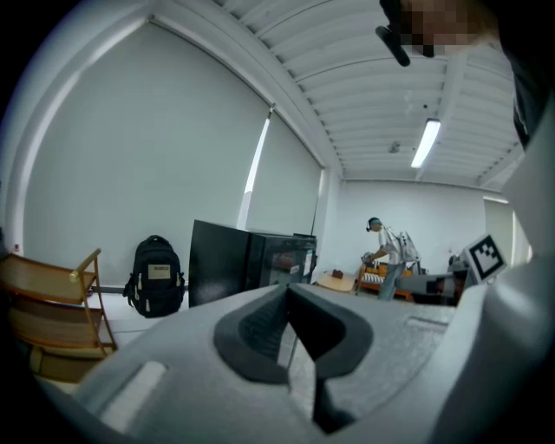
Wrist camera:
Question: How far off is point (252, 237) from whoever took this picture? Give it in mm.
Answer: 286 mm.

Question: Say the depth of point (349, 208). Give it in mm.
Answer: 3065 mm.

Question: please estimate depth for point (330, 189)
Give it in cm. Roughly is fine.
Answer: 265 cm.

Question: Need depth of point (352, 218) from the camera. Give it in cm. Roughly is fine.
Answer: 298 cm.

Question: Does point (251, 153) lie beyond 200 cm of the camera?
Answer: No.

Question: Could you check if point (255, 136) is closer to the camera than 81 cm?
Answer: No.

